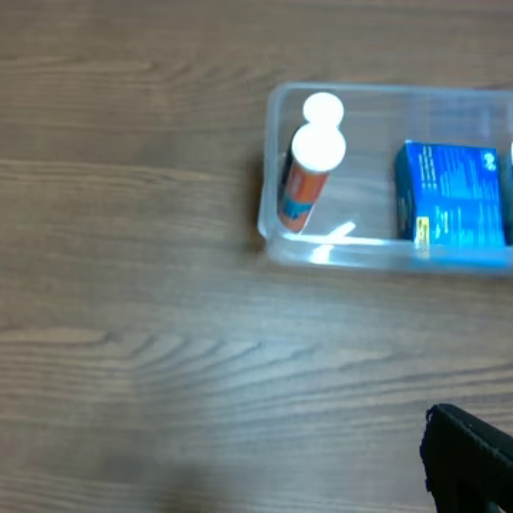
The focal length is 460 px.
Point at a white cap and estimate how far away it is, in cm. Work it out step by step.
Position in the image: (324, 111)
Opposite edges: (304, 106), (342, 111)
Size in the image = √((342 - 304)² + (111 - 106)²) = 38 px
Physical size ≈ 2.8 cm
Depth = focal length × physical size / size in the image = 460 × 2.8 / 38 = 33.9 cm
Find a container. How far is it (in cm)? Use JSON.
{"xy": [396, 114], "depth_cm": 38.6}
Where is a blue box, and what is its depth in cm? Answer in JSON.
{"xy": [448, 180], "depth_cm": 40.5}
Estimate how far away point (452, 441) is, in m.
0.09
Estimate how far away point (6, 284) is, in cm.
41.9
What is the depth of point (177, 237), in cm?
43.1
